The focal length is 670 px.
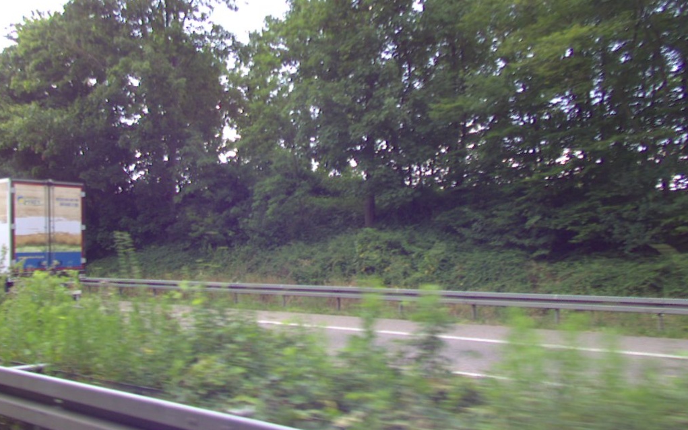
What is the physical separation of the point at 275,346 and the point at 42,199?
928 centimetres

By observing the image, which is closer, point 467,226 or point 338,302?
point 338,302

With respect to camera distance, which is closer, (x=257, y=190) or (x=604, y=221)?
(x=604, y=221)

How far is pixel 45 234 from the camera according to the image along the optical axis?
17.8 meters

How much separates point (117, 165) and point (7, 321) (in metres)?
26.2

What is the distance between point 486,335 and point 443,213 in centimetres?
1028

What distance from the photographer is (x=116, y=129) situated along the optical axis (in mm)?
31079

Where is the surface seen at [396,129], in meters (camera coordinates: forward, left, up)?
(23.66, -1.74, 2.84)

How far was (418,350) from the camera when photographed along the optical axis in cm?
1231

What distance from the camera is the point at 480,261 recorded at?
20677mm

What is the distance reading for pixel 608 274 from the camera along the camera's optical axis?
1867cm

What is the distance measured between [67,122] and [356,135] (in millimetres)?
13152

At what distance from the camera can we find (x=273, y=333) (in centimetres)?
1482

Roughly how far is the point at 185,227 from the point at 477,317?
1568 cm

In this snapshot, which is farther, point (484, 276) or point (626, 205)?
point (626, 205)

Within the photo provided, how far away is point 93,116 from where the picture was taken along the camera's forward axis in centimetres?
2885

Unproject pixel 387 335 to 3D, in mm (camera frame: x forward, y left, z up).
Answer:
(14473, -893, -2487)

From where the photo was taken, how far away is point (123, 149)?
30.8m

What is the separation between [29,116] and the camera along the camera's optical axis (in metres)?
26.8

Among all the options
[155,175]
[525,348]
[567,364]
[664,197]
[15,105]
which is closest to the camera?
[567,364]

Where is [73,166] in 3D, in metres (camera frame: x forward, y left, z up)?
(31.81, 13.34, 2.33)

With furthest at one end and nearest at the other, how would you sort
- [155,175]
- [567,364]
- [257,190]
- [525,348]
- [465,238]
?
[155,175] → [257,190] → [465,238] → [525,348] → [567,364]

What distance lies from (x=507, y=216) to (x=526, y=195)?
828mm
